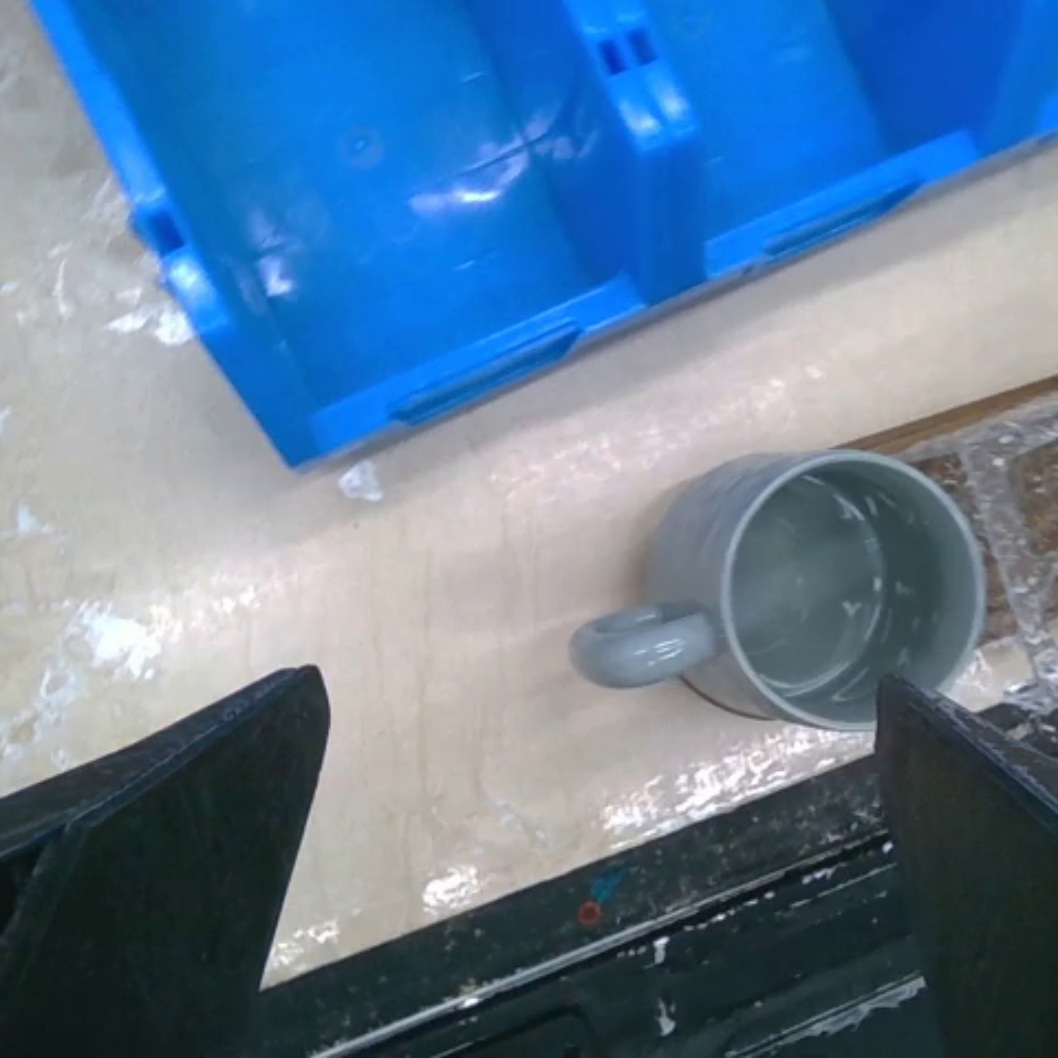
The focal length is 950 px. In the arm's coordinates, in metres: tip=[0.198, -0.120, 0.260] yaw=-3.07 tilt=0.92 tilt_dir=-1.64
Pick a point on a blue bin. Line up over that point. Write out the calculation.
Blue bin: pixel (441, 177)
Spot straight below the gripper: (507, 630)
Offset right in the image ≈ -0.032 m
Offset up in the image ≈ 0.185 m
Image right, in the arm's axes = (cos(yaw), sin(yaw)) = (cos(-3.07), sin(-3.07)) = (-0.997, -0.072)
Image up, in the arm's axes = (-sin(yaw), cos(yaw)) = (0.072, -0.997)
Move = offset right × image right + offset up × image up = -0.032 × (-0.997, -0.072) + 0.185 × (0.072, -0.997) = (0.045, -0.182) m
Target = tip + move = (0.198, -0.120) + (0.045, -0.182) = (0.243, -0.302) m
Distance to move = √(0.045² + (-0.182)²) = 0.187 m
Lined up before the move (within 0.02 m)? 0.187 ≥ 0.02, so no
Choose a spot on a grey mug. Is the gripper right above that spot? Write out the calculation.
Grey mug: pixel (810, 563)
Spot straight below the gripper: (507, 630)
Offset right in the image ≈ 0.117 m
Offset up in the image ≈ 0.029 m
Image right, in the arm's axes = (cos(yaw), sin(yaw)) = (cos(-3.07), sin(-3.07)) = (-0.997, -0.072)
Image up, in the arm's axes = (-sin(yaw), cos(yaw)) = (0.072, -0.997)
Move = offset right × image right + offset up × image up = 0.117 × (-0.997, -0.072) + 0.029 × (0.072, -0.997) = (-0.115, -0.037) m
Target = tip + move = (0.198, -0.120) + (-0.115, -0.037) = (0.083, -0.157) m
Distance to move = √((-0.115)² + (-0.037)²) = 0.121 m
Lined up (within 0.02 m)? 0.121 ≥ 0.02, so no
